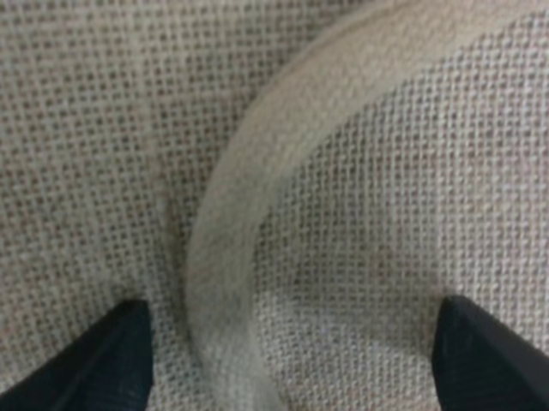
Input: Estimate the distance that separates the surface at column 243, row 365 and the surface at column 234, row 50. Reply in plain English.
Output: Around 7.1 cm.
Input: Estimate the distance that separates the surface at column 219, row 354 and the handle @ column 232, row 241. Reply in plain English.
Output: Around 2.8 cm.
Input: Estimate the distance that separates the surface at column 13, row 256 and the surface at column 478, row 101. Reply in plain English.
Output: Around 10.2 cm.
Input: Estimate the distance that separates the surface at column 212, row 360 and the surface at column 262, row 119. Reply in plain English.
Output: Around 5.7 cm.
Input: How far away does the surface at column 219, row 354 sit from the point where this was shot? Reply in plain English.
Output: The depth is 11.9 cm.
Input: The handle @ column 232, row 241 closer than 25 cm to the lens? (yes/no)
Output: yes
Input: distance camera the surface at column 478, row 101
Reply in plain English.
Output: About 10.7 cm from the camera.
